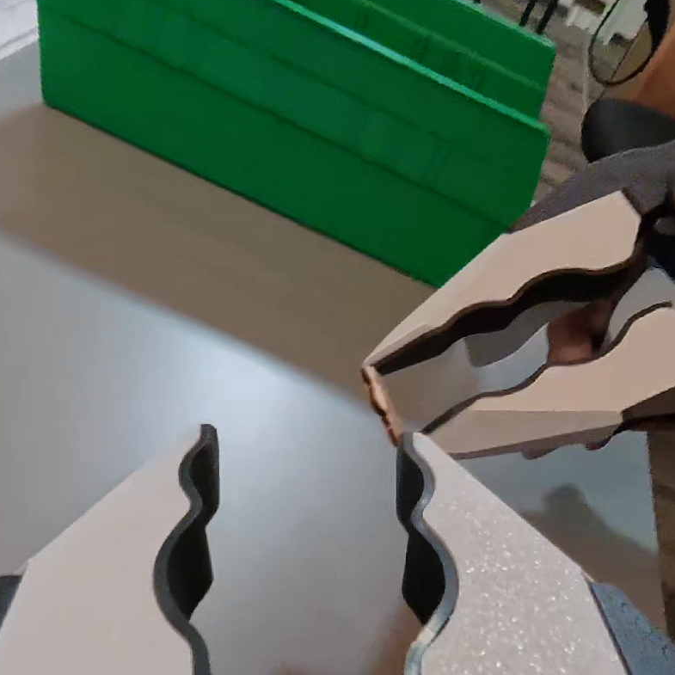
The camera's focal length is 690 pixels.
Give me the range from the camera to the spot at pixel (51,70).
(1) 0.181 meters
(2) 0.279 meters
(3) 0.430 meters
(3)
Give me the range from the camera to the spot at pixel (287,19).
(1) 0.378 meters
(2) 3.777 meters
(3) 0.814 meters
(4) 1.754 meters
(1)
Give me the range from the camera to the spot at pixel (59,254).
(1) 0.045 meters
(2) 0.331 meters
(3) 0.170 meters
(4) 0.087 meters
(2)
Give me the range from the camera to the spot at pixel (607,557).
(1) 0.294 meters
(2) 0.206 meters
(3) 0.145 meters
(1)
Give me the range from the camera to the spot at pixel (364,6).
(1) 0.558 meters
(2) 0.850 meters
(1)
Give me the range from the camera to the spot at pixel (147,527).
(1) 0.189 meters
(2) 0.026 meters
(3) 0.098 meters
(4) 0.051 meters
(3)
